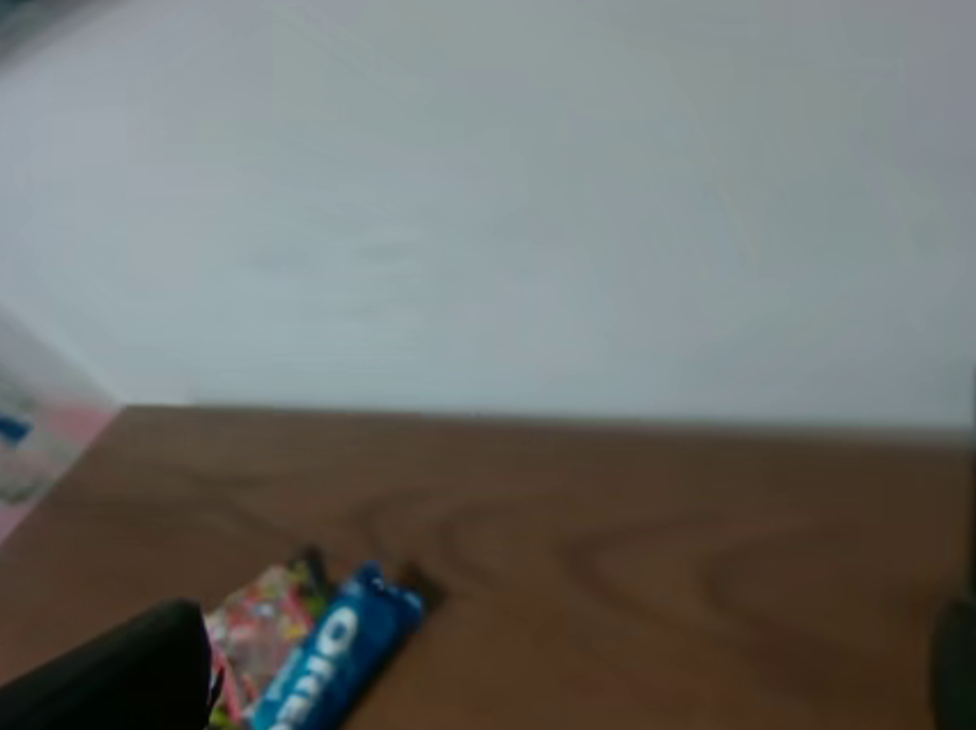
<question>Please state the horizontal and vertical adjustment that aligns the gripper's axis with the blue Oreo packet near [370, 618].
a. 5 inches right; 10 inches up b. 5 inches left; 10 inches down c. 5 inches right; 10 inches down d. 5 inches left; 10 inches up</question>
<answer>b</answer>
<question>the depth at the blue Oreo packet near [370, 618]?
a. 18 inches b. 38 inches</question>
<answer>a</answer>
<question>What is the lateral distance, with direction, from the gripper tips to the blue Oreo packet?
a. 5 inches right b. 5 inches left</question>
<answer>b</answer>
